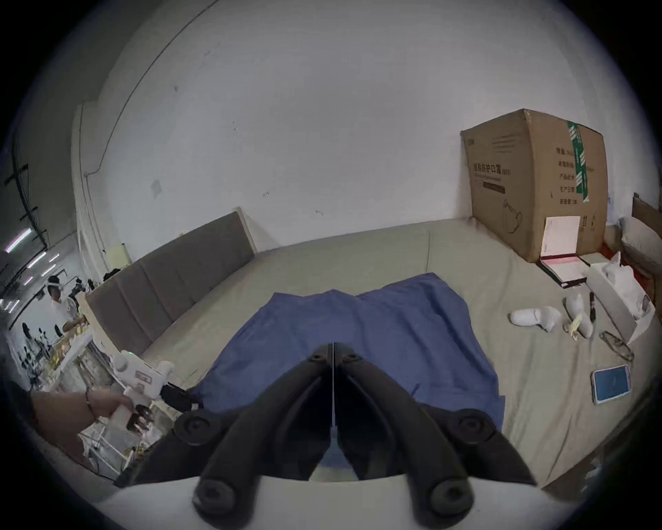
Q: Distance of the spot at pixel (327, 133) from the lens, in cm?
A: 96.5 cm
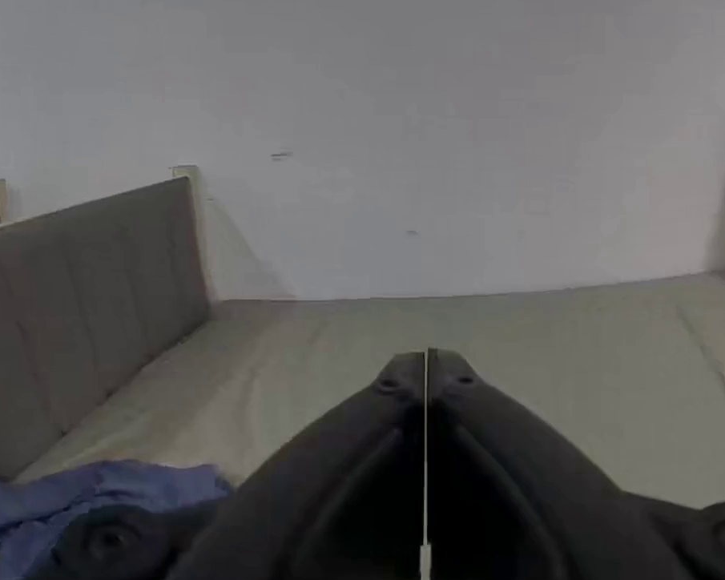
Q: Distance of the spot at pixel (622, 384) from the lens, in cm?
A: 69.6 cm
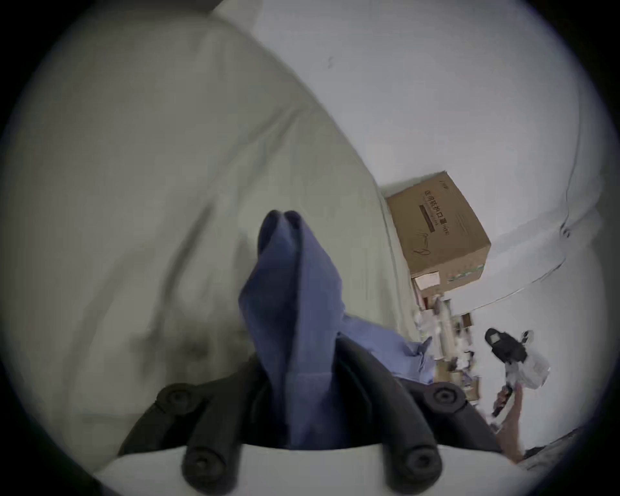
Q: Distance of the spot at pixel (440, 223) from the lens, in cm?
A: 88.2 cm
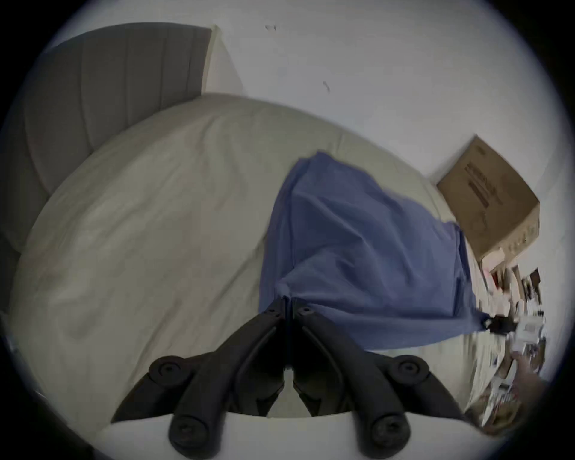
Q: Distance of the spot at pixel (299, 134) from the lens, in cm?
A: 44.6 cm
